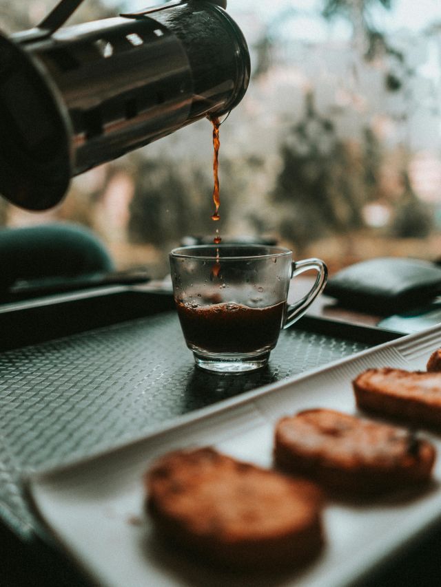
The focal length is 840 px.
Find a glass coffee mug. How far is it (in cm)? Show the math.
Position in the image: (237, 302)
Endpoints: (182, 328), (321, 261)
Apparent span = √((321 − 182)² + (328 − 261)²) = 154 px
Actual span ≈ 9.8 cm
Distance from the camera = focal length × actual span / apparent span = 840 × 9.8 / 154 = 53.5 cm
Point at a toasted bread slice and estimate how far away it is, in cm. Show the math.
Position in the image: (234, 510)
Endpoints: (145, 481), (321, 537)
Apparent span = √((321 − 145)² + (537 − 481)²) = 185 px
Actual span ≈ 8.2 cm
Distance from the camera = focal length × actual span / apparent span = 840 × 8.2 / 185 = 37.2 cm
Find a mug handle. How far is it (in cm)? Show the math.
Position in the image: (312, 292)
Endpoints: (286, 327), (317, 259)
Apparent span = √((317 − 286)² + (327 − 259)²) = 75 px
Actual span ≈ 5.1 cm
Distance from the camera = focal length × actual span / apparent span = 840 × 5.1 / 75 = 57.1 cm
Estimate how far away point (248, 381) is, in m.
0.525
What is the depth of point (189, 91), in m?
0.492
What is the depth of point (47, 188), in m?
0.462
